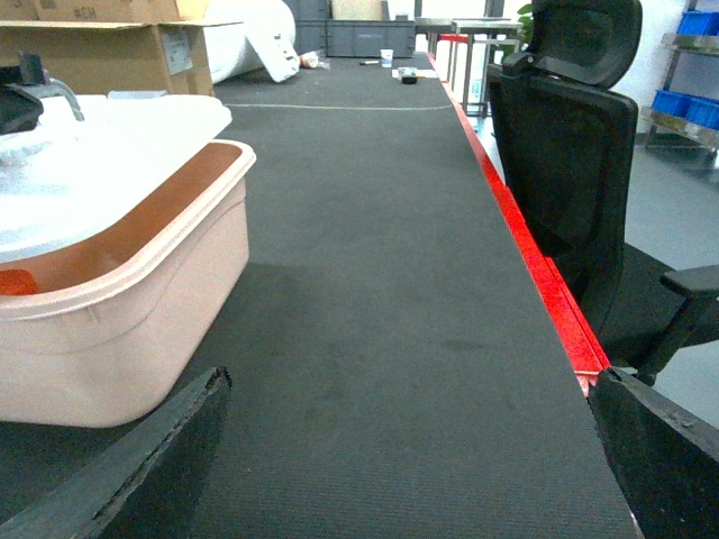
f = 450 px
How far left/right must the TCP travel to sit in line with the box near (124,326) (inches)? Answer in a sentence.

To be in line with the box near (124,326), the fingertips should slide 6.7 inches to the left.

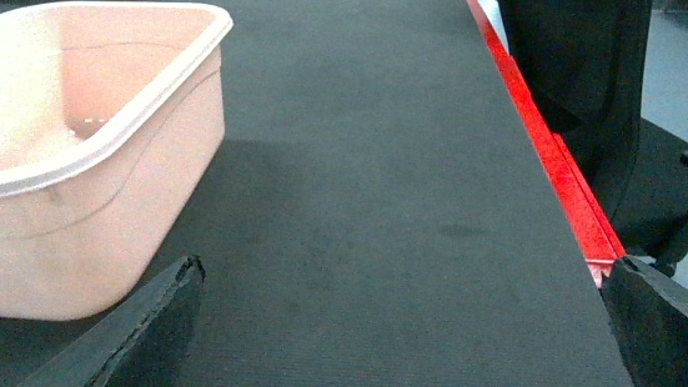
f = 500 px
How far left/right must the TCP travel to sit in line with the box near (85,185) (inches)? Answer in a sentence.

To be in line with the box near (85,185), the fingertips should slide 6.6 inches to the left.

